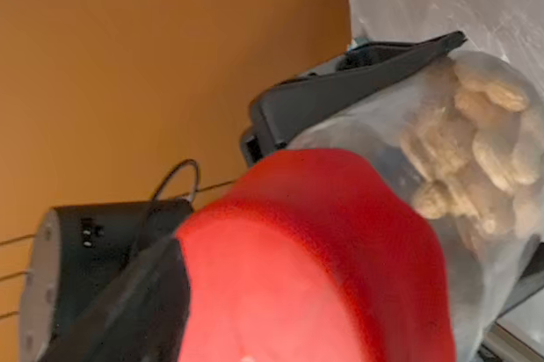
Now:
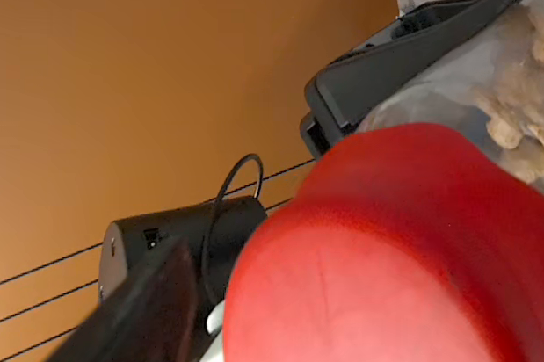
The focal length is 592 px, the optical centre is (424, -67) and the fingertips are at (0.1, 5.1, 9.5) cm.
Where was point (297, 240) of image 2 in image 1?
[221, 229]
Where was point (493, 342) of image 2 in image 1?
[361, 328]
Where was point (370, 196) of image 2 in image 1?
[286, 202]
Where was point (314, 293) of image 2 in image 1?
[228, 275]
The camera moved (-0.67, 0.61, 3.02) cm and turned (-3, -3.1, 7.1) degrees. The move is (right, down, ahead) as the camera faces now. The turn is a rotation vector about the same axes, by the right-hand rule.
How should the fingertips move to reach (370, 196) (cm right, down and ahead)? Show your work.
In image 1: (286, 202)
Lens distortion: small, but non-square pixels can throw off triangulation
Estimated depth ≈ 10.3 cm
Right of the camera ≈ -0.9 cm
Down from the camera ≈ 4.3 cm
From the fingertips = (right, down, depth) - fingertips = (-0.9, 4.3, 10.3) - (0.1, 5.1, 9.5) = (-1.0, -0.8, 0.8) cm
Would closing now pinch that exact spot? maybe
